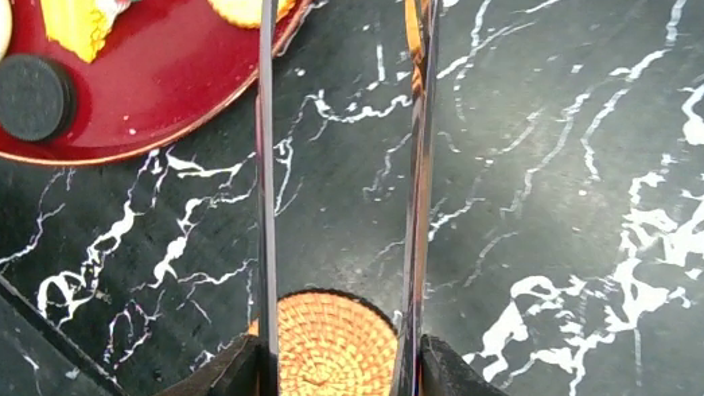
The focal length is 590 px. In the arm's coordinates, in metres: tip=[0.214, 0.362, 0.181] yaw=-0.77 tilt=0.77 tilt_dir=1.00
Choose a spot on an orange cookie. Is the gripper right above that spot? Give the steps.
Orange cookie: pixel (230, 3)
Spot straight below the gripper: (409, 275)
Offset right in the picture ≈ -0.084 m
Offset up in the picture ≈ 0.134 m
Picture right, in the arm's axes = (cos(yaw), sin(yaw)) = (cos(-0.77), sin(-0.77)) = (0.718, -0.696)
Picture up, in the arm's axes = (-sin(yaw), cos(yaw)) = (0.696, 0.718)
Move = offset right * picture right + offset up * picture up = -0.084 * (0.718, -0.696) + 0.134 * (0.696, 0.718) = (0.033, 0.155) m
New position = tip + move = (0.214, 0.362) + (0.033, 0.155) = (0.247, 0.517) m
Length of the move = sqrt(0.033^2 + 0.155^2) = 0.158 m
Lined up (within 0.02 m)? 0.158 >= 0.02, so no
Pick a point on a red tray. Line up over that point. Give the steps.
Red tray: pixel (171, 70)
Spot straight below the gripper: (409, 275)
Offset right in the picture ≈ -0.124 m
Offset up in the picture ≈ 0.107 m
Picture right, in the arm's axes = (cos(yaw), sin(yaw)) = (cos(-0.77), sin(-0.77)) = (0.718, -0.696)
Picture up, in the arm's axes = (-sin(yaw), cos(yaw)) = (0.696, 0.718)
Move = offset right * picture right + offset up * picture up = -0.124 * (0.718, -0.696) + 0.107 * (0.696, 0.718) = (-0.015, 0.163) m
New position = tip + move = (0.214, 0.362) + (-0.015, 0.163) = (0.199, 0.525) m
Length of the move = sqrt((-0.015)^2 + 0.163^2) = 0.164 m
Lined up to begin with (within 0.02 m)? 0.164 >= 0.02, so no
